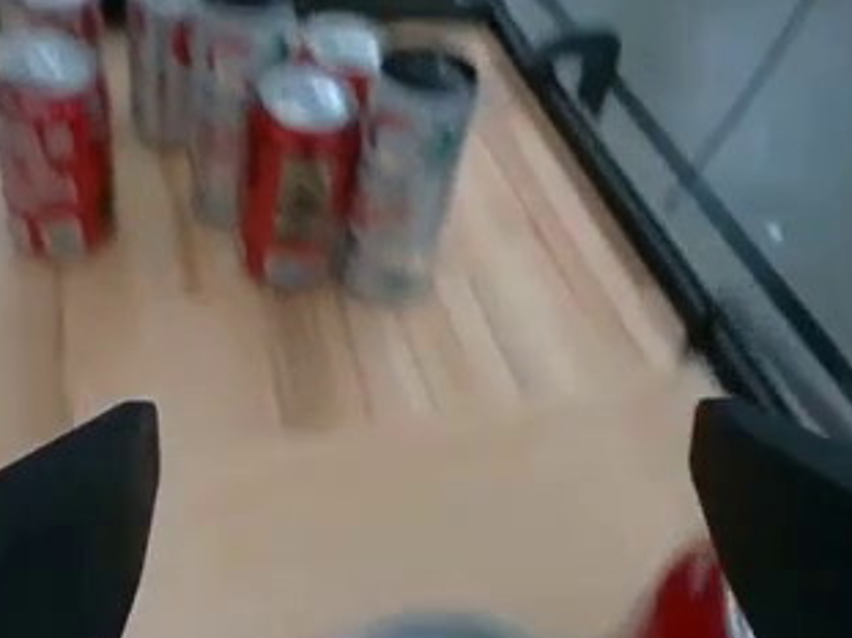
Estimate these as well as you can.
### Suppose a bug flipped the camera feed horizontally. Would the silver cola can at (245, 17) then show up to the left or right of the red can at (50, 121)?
left

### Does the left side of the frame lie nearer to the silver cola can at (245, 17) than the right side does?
yes

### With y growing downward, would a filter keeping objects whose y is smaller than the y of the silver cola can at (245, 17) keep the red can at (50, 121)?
no

